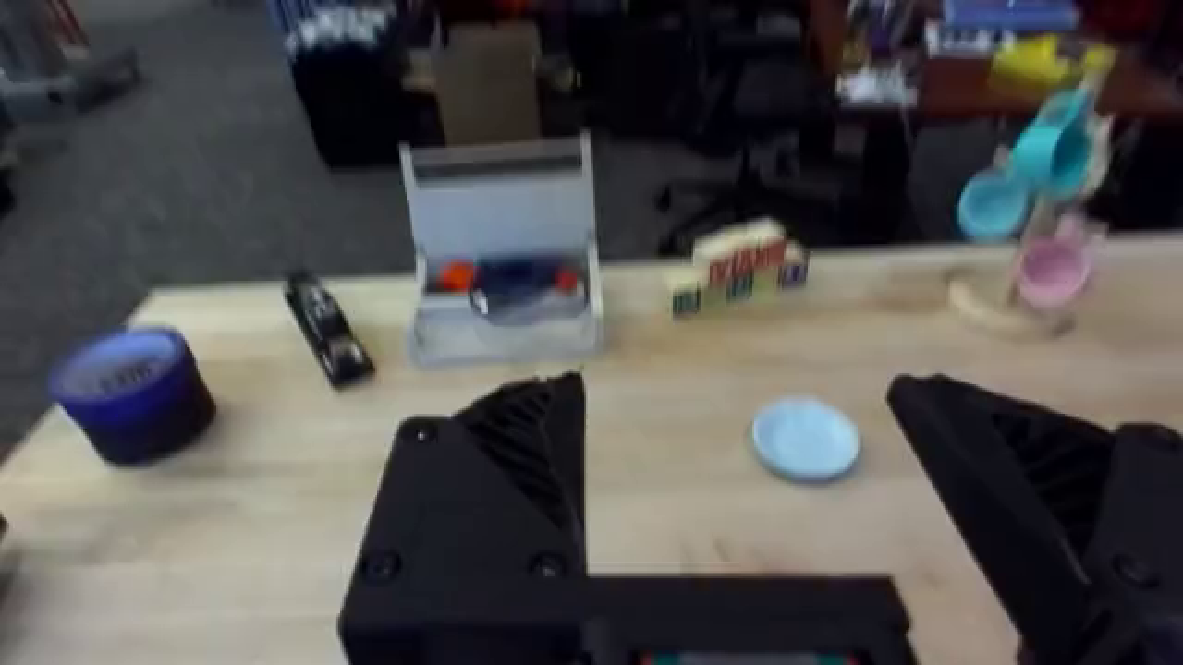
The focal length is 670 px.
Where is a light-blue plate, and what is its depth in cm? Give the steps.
Position in the image: (803, 440)
Endpoints: (751, 439), (860, 439)
Span in the image = 860 − 751 = 109 px
Real span ≈ 8.2 cm
Distance = focal length × real span ÷ span in the image = 670 × 8.2 ÷ 109 = 50.4 cm
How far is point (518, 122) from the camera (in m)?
3.07
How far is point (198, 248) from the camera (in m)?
2.61
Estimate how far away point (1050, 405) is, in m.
0.55
